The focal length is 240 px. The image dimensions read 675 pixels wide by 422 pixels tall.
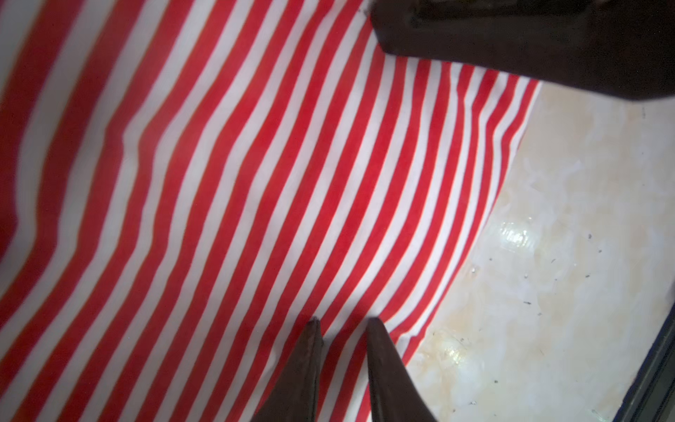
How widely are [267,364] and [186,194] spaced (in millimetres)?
63

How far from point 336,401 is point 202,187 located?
95mm

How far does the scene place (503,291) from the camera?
140mm

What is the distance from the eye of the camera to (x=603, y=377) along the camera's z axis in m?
0.177

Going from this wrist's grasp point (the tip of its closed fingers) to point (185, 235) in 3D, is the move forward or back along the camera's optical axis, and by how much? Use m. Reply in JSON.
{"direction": "back", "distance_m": 0.021}

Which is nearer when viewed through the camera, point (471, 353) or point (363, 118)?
point (363, 118)

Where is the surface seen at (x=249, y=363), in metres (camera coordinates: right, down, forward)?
(-0.033, 0.054, 0.085)

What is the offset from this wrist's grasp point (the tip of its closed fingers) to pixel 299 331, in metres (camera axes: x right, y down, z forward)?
(-0.014, -0.006, -0.006)

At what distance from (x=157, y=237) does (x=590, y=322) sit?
0.258m

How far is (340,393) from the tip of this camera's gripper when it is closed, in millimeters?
23

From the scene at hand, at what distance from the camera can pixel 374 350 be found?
7.9cm

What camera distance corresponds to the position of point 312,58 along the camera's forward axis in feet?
0.243

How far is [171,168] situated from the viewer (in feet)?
0.225

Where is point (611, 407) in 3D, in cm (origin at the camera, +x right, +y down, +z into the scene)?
(21.3, 14.8, 18.4)

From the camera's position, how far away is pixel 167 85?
64mm

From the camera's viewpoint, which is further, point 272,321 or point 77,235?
point 272,321

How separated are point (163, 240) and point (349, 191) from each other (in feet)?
0.200

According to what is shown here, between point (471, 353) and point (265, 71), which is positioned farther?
point (471, 353)

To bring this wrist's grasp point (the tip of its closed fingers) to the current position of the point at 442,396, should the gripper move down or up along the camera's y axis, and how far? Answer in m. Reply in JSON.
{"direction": "down", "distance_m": 0.054}

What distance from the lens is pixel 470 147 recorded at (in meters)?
0.101

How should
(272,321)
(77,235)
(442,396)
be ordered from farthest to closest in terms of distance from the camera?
(442,396), (272,321), (77,235)

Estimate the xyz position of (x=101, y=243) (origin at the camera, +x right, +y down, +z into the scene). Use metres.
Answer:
(-0.068, 0.010, 0.067)

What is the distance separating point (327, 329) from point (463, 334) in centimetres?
9.2

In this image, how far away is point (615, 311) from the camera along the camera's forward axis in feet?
0.558

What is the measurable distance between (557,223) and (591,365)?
0.374ft

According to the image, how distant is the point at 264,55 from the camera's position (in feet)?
0.231

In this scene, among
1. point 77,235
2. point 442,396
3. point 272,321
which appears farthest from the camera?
point 442,396
